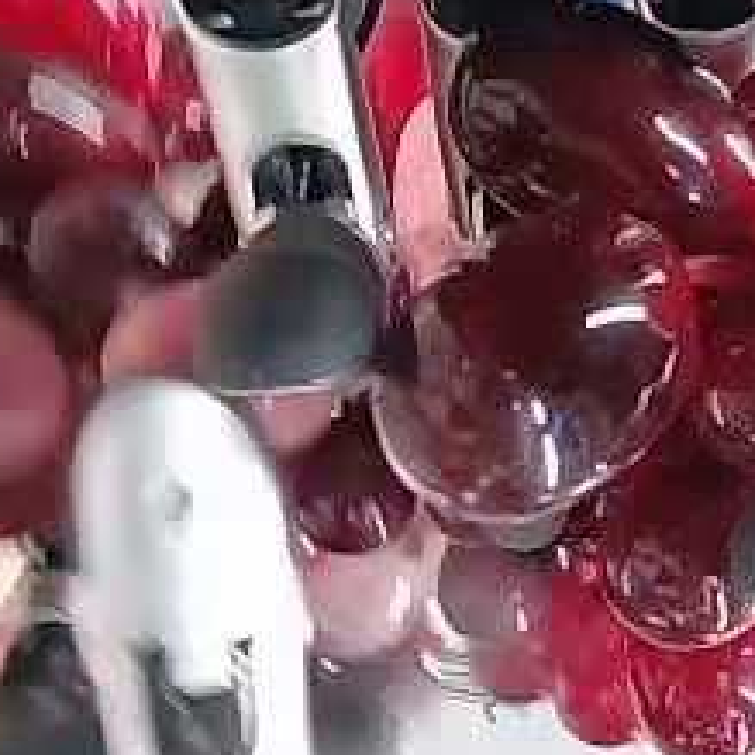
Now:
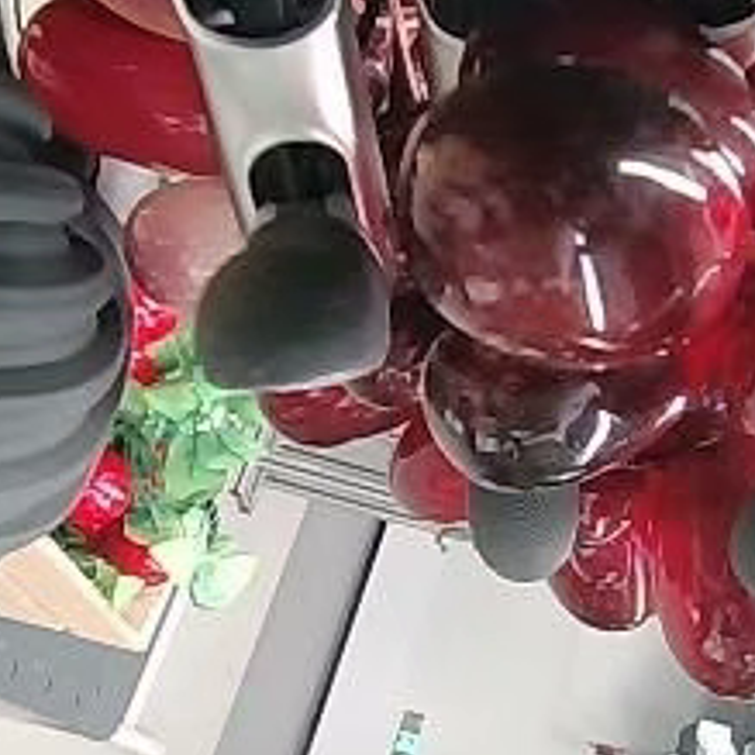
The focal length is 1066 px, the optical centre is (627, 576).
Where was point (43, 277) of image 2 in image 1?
hidden
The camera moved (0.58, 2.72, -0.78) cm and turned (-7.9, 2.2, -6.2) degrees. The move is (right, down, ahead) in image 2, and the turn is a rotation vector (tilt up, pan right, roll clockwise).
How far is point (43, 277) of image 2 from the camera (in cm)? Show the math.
Match in image 1: hidden, so can't triangulate
Estimated depth ≈ 14.9 cm
